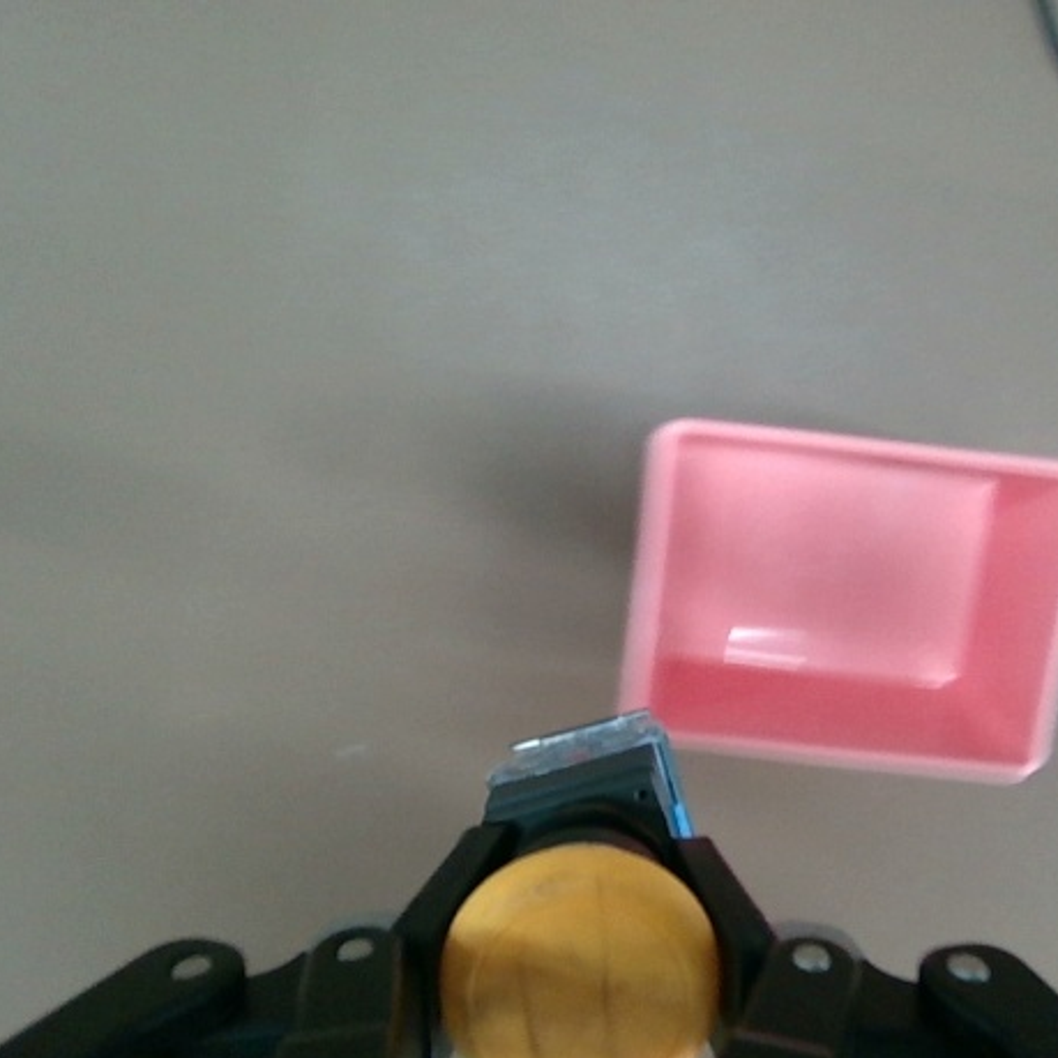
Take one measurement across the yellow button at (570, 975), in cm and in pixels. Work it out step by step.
Real size ≈ 3.8 cm
Endpoints: (441, 975), (718, 975)
Size in the image = 718 - 441 = 277 px
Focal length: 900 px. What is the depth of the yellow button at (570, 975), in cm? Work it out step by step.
Depth = focal length · real size / size in the image = 900 · 3.8 / 277 = 12.3 cm
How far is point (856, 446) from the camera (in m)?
0.32
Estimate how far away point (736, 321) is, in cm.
34.6
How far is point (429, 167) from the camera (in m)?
0.34
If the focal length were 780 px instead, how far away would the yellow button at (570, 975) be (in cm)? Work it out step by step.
Depth = focal length · real size / size in the image = 780 · 3.8 / 277 = 10.7 cm
